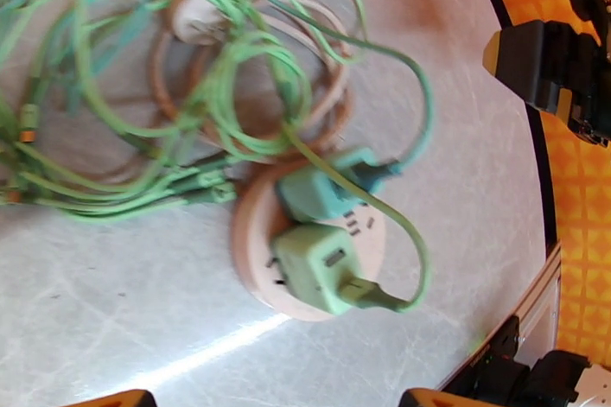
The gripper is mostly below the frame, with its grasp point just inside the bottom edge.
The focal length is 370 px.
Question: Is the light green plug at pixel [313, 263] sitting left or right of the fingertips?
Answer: Right!

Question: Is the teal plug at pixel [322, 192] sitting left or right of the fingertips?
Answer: Right!

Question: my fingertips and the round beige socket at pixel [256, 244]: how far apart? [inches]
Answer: Close to 4.6 in.

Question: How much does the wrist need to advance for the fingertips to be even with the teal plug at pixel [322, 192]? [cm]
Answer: It's 9.9 cm.

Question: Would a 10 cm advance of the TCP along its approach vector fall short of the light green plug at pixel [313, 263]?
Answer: nope

